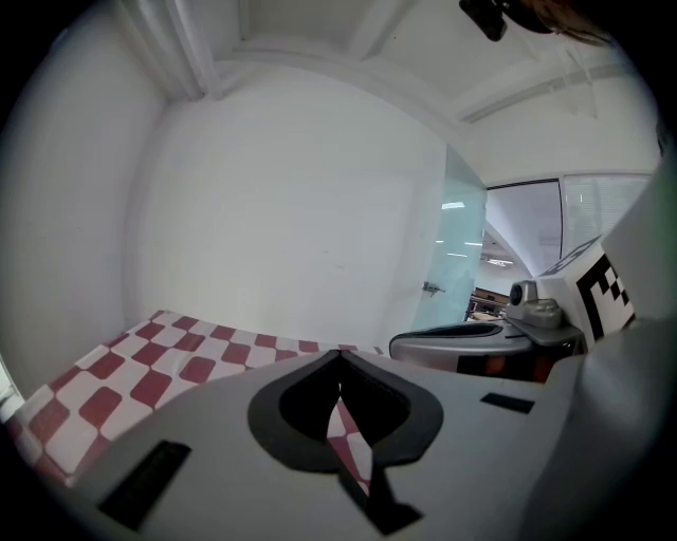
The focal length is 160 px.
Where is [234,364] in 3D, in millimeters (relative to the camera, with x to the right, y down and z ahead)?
(-252, 226, 318)

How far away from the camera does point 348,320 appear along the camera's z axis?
1179 mm

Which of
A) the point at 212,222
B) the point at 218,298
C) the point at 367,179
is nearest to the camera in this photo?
the point at 212,222

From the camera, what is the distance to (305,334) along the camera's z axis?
3.584ft

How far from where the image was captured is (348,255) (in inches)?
43.26

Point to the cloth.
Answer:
(159,359)

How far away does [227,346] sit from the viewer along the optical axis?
371mm

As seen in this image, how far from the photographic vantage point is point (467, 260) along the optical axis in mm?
1368

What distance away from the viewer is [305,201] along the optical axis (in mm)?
954

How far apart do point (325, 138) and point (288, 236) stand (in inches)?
28.56

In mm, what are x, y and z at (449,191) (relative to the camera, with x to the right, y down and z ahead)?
(995, -717, 1174)

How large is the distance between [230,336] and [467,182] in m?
2.15

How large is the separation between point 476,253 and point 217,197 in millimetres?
2345

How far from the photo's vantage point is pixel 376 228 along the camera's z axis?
1.13 metres

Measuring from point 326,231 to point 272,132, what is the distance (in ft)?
2.52

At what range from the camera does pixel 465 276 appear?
139.6 centimetres

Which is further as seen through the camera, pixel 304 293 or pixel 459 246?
pixel 459 246

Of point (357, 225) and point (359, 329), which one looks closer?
point (357, 225)
